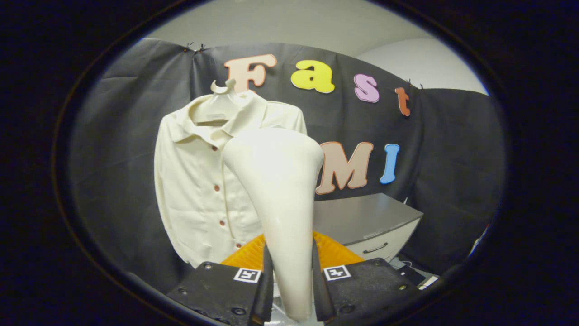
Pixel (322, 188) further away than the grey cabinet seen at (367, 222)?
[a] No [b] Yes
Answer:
[b]
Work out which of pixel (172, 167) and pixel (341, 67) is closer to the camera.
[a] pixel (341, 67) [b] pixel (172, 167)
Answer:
[b]
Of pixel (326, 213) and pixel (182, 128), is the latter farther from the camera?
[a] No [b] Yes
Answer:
[a]
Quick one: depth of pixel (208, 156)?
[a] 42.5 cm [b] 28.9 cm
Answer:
[b]
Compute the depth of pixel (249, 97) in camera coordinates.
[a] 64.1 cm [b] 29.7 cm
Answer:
[b]
